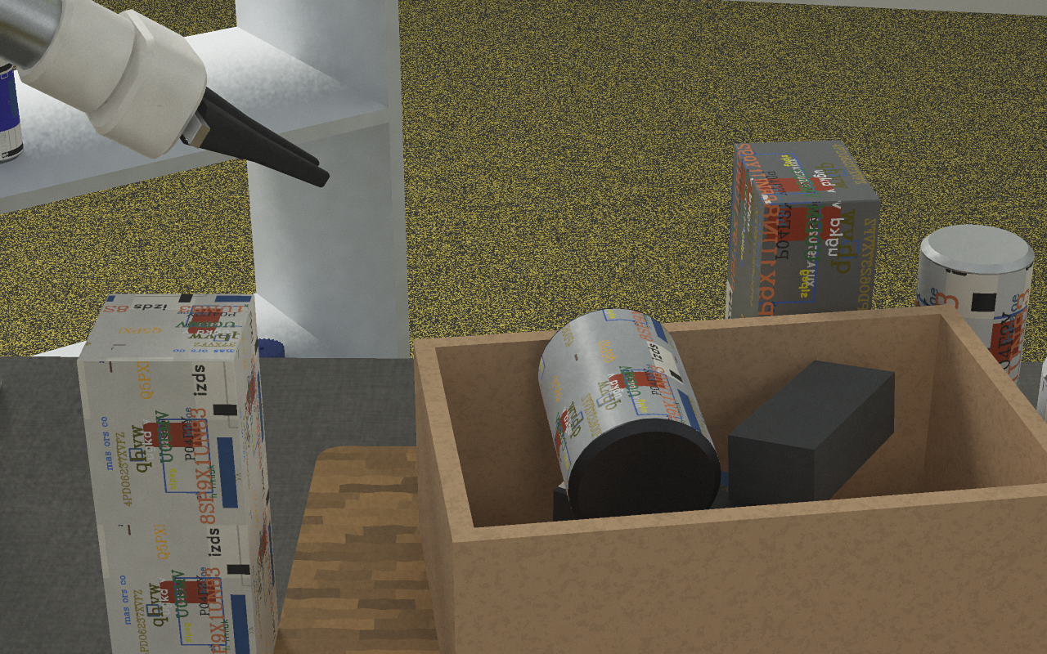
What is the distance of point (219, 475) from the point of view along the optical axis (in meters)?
0.859

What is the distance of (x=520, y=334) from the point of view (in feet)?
3.331

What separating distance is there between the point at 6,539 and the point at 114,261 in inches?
80.54

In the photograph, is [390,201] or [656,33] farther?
[656,33]

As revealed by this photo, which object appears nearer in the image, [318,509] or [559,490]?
[559,490]

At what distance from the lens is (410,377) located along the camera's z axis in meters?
1.229

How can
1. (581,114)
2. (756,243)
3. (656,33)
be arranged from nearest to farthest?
(756,243) → (581,114) → (656,33)

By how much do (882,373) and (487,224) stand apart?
2.212 meters

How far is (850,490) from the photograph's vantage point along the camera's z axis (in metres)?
1.080

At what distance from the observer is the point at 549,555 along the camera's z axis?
843 millimetres

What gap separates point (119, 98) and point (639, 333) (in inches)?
11.20

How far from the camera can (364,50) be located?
181.3 centimetres

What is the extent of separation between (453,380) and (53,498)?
0.260 m

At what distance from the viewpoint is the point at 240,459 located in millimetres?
855

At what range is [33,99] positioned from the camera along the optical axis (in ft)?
5.995

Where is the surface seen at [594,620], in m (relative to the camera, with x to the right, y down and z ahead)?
(0.032, 0.134, 0.863)

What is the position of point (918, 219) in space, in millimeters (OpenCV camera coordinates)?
(671, -182, 3200)
